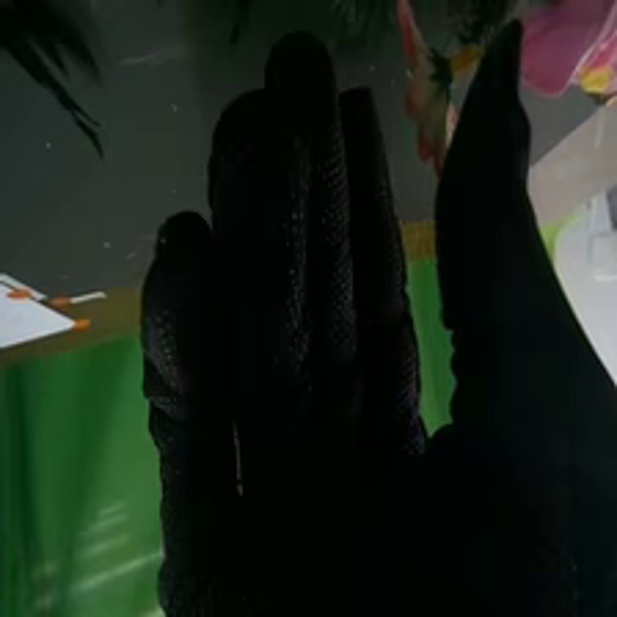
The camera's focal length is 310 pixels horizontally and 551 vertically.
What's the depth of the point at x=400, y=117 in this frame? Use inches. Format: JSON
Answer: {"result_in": 7.1}
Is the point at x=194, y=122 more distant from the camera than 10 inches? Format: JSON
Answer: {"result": false}
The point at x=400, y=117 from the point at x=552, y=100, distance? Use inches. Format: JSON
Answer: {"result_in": 4.5}
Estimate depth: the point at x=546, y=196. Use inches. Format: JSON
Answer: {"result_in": 14.8}
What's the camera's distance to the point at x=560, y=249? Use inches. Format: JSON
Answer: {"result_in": 95.3}
